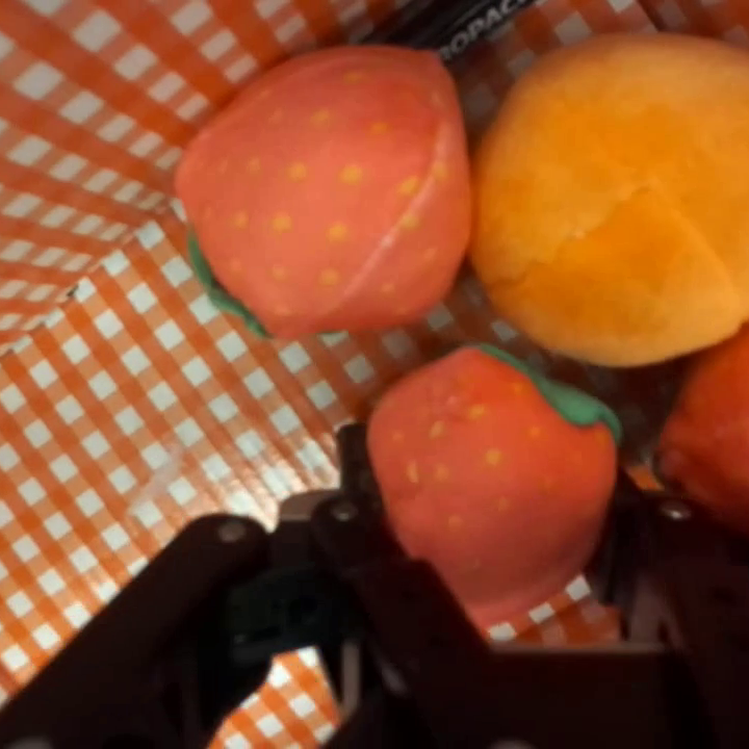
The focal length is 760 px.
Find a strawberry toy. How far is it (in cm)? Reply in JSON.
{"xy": [493, 447], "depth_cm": 12.8}
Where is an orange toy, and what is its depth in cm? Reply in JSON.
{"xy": [653, 198], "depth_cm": 11.5}
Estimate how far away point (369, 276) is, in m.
0.122
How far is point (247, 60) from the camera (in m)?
0.133
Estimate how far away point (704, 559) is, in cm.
10.5
